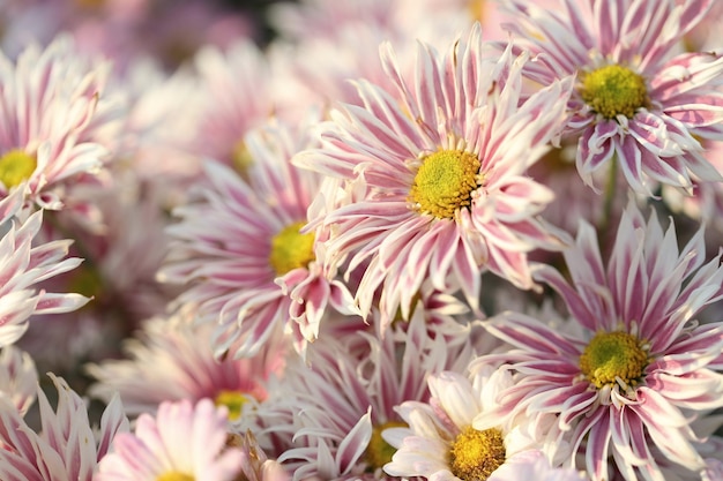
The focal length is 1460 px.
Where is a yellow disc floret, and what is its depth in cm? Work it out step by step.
Pixel: (445, 182)
Edge pixels: (417, 210), (474, 155)
Span in pixels = √((474 - 417)² + (210 - 155)²) = 79 px
Real span ≈ 1.6 cm
Depth = focal length × real span / span in pixels = 1460 × 1.6 / 79 = 29.6 cm
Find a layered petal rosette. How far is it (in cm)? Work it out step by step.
Pixel: (439, 174)
Edge pixels: (365, 313), (508, 50)
Span in pixels = √((508 - 365)² + (313 - 50)²) = 299 px
Real span ≈ 6.1 cm
Depth = focal length × real span / span in pixels = 1460 × 6.1 / 299 = 29.8 cm
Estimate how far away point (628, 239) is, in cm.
30.8
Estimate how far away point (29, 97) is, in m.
0.36
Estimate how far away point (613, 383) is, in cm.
29.8
